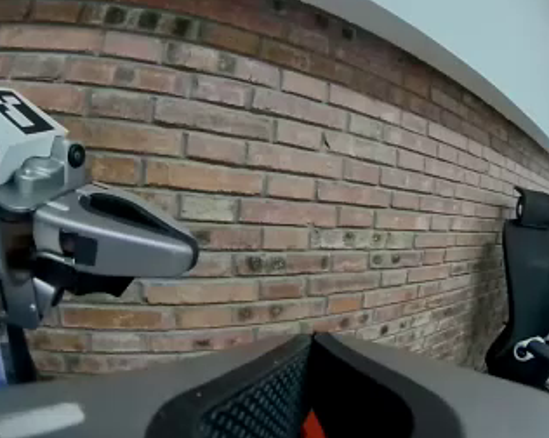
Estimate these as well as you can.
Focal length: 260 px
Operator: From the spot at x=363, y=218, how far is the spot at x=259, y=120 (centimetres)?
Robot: It's about 36 cm.
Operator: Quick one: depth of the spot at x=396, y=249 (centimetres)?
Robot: Close to 73 cm.
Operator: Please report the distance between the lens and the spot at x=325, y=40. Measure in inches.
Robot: I'd say 21 in.
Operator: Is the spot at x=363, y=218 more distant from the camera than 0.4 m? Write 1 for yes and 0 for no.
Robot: 1
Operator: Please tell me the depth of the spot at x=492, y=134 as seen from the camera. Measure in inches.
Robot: I'd estimate 33 in.
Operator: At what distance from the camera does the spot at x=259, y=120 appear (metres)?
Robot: Somewhere near 0.53 m.
